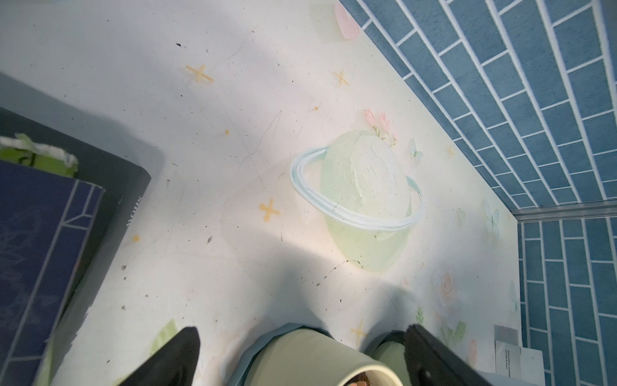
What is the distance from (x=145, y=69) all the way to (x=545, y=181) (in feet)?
2.846

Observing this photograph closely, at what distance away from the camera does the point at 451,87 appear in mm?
416

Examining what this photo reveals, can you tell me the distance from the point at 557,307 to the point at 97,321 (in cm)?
95.3

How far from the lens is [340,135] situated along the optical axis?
29.6 cm

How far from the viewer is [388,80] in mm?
380

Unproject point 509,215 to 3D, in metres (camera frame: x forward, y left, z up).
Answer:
(0.656, -0.630, -0.023)

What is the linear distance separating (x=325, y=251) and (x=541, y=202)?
79.5 cm

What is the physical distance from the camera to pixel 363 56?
34.7 cm

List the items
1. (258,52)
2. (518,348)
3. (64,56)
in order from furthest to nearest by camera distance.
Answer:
(518,348) > (258,52) > (64,56)

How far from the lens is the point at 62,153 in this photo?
0.340 ft

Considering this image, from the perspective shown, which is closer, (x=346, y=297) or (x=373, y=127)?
(x=346, y=297)

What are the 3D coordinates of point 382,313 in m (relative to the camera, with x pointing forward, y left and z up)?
(0.297, -0.112, -0.137)

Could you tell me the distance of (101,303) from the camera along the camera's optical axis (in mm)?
148

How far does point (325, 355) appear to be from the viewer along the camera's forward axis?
156 mm

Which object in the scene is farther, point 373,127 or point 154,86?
point 373,127

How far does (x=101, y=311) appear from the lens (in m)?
0.148

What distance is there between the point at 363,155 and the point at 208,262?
0.242 metres
